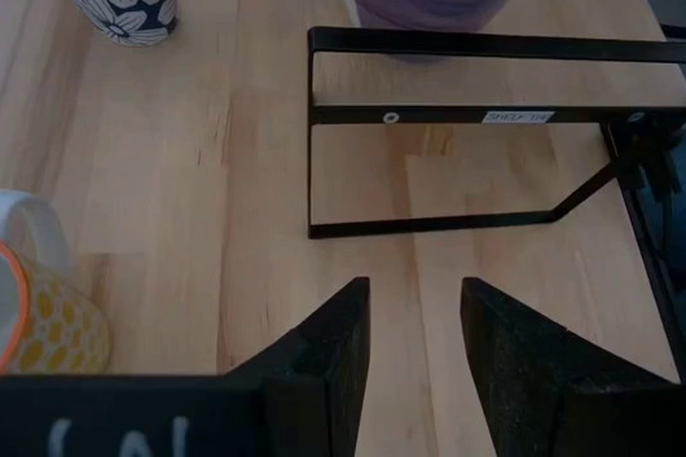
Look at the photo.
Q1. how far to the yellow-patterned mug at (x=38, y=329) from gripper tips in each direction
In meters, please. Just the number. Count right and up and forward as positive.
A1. -0.154, -0.042, +0.050

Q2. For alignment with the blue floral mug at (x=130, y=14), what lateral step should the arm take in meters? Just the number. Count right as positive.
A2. -0.201

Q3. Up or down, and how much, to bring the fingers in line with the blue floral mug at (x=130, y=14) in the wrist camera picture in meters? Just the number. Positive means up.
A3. +0.100

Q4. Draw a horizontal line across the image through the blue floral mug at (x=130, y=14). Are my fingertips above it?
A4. no

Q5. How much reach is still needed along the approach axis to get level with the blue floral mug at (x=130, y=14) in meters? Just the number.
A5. 0.247

